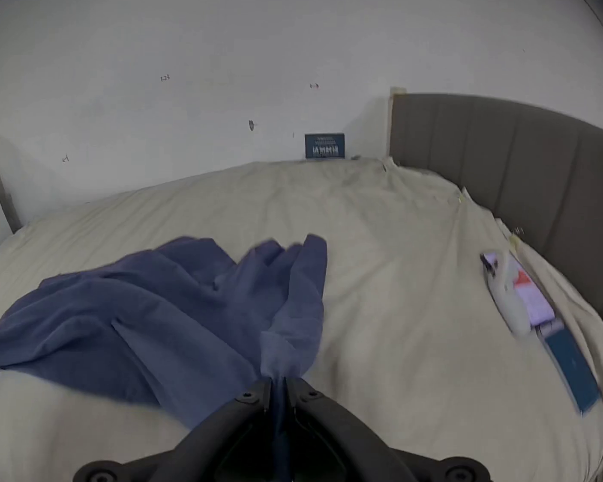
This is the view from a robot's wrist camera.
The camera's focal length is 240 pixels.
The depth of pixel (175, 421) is 16 cm.
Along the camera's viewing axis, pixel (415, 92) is 95 cm out.
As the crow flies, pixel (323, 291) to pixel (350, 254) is 9 cm.
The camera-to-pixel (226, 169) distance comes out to 95 cm.
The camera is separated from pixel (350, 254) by 37 cm.
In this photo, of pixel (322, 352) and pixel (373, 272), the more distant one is pixel (373, 272).
